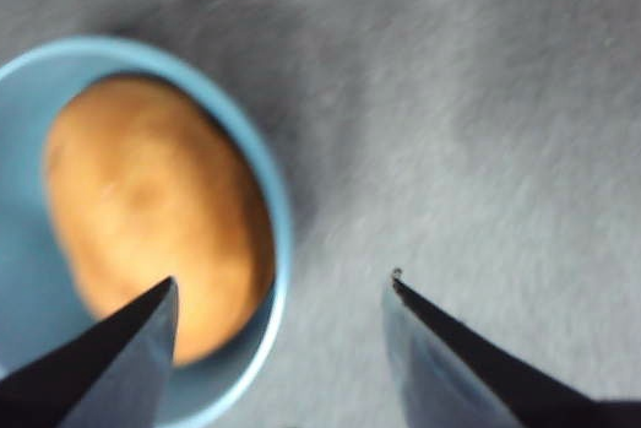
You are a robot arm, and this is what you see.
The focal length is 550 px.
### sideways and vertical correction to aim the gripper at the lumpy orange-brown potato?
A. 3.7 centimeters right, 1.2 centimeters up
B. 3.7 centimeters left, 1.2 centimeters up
B

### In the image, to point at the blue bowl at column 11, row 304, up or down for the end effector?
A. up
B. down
B

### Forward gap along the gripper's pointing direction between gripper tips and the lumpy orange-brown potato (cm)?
2.8 centimeters

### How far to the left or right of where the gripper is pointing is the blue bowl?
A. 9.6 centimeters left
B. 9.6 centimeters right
A

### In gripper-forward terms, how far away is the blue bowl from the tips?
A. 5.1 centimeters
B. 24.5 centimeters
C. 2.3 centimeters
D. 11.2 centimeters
A

